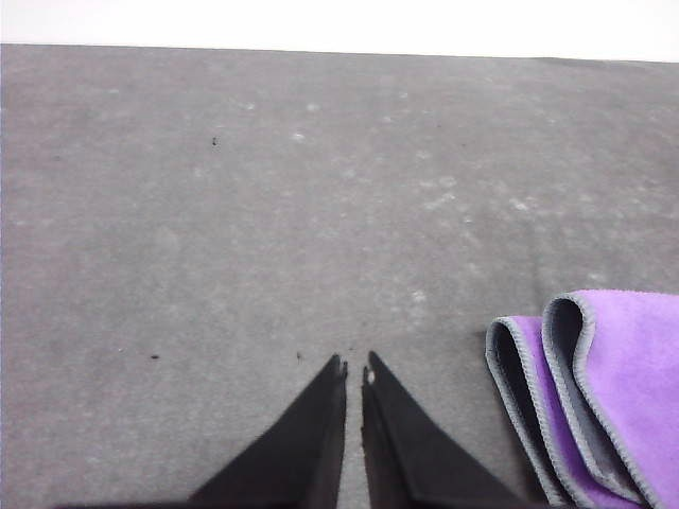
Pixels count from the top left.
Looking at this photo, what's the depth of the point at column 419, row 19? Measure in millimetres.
approximately 681 mm
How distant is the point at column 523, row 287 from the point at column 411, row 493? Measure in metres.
approximately 0.266 m
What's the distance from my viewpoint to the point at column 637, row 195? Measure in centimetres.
approximately 42.0 cm
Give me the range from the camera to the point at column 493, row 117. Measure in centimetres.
approximately 54.0 cm
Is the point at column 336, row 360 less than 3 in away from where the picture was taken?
nope
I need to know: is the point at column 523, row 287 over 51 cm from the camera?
nope
